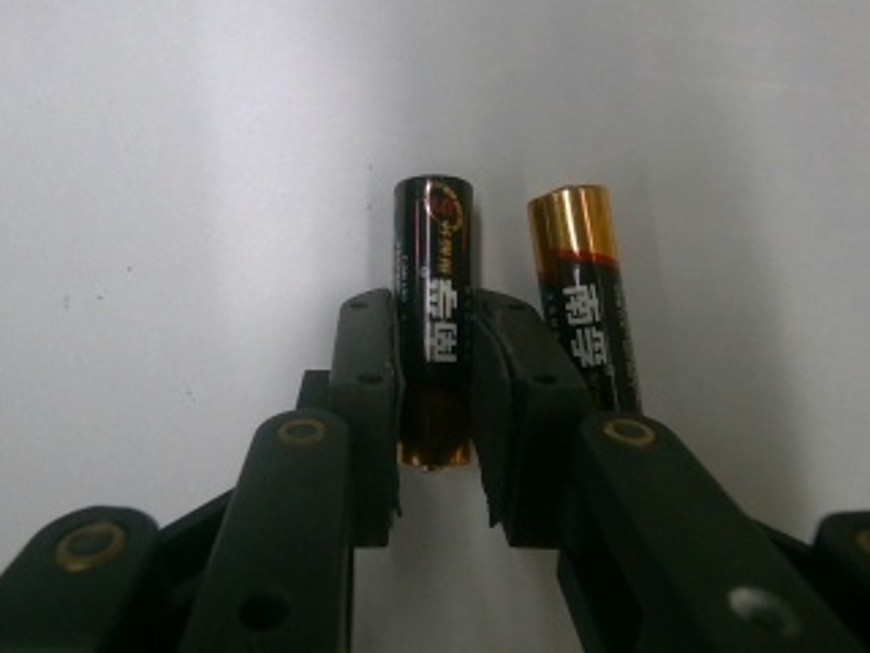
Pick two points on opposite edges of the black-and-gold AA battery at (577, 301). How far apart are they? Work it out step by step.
True span: about 1.3 cm
Edge pixels: (545, 307), (620, 295)
Apparent span = sqrt((620 - 545)^2 + (307 - 295)^2) = 76 px
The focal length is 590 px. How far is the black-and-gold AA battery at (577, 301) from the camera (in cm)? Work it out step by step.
Distance = focal length * true span / apparent span = 590 * 1.3 / 76 = 10.1 cm
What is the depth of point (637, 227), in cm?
11.4
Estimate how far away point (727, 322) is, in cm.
11.4
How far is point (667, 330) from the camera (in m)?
0.113
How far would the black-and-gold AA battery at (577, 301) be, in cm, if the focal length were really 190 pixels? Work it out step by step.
Distance = focal length * true span / apparent span = 190 * 1.3 / 76 = 3.2 cm
